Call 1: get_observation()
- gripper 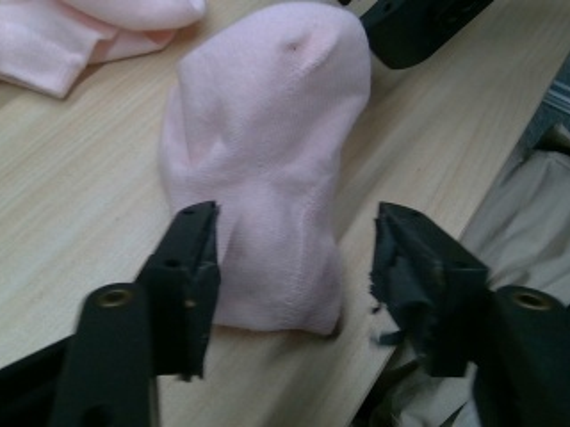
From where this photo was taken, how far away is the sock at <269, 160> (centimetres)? 11.3 centimeters.
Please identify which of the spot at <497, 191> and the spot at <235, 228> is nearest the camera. The spot at <235, 228>.
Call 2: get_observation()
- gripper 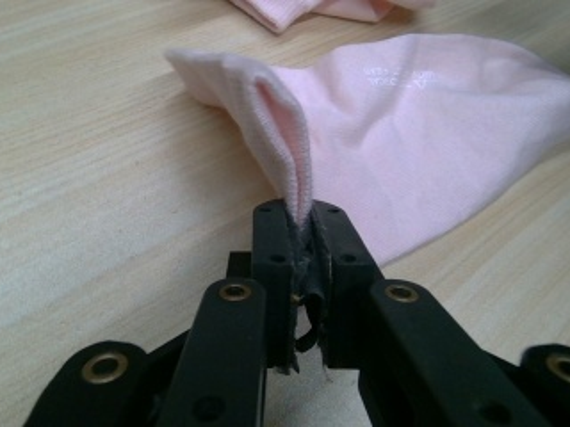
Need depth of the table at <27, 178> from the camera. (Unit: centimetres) 11.0 centimeters.
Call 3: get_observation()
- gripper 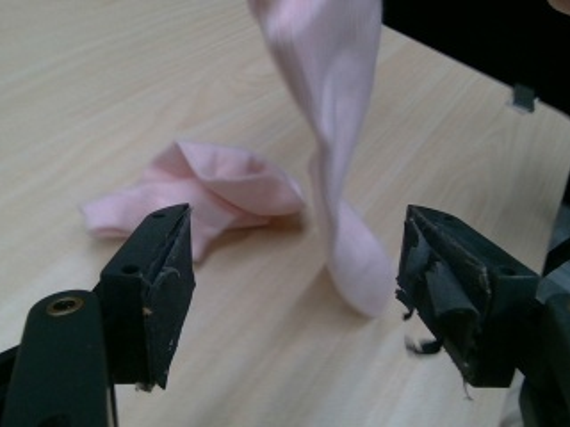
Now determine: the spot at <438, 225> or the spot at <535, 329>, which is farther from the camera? The spot at <438, 225>.
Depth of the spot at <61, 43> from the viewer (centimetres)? 29.6 centimeters.
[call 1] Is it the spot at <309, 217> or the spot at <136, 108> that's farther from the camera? The spot at <136, 108>.
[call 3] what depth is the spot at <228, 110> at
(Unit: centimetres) 28.7 centimeters.
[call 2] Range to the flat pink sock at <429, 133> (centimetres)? 14.1 centimeters.
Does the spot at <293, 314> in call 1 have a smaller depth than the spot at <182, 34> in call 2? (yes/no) Yes.
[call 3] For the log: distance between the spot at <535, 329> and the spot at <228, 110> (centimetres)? 25.3 centimeters.
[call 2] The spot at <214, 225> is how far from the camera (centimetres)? 11.7 centimeters.
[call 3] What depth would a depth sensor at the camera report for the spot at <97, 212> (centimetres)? 17.3 centimeters.
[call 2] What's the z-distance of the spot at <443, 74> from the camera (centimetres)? 16.0 centimeters.
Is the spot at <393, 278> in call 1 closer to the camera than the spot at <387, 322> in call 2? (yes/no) No.
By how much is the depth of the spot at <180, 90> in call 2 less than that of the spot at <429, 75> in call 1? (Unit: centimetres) 3.7 centimeters.
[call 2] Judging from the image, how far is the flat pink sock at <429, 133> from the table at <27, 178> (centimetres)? 13.3 centimeters.
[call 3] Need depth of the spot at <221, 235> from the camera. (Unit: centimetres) 21.5 centimeters.
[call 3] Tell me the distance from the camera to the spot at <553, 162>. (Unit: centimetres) 33.8 centimeters.
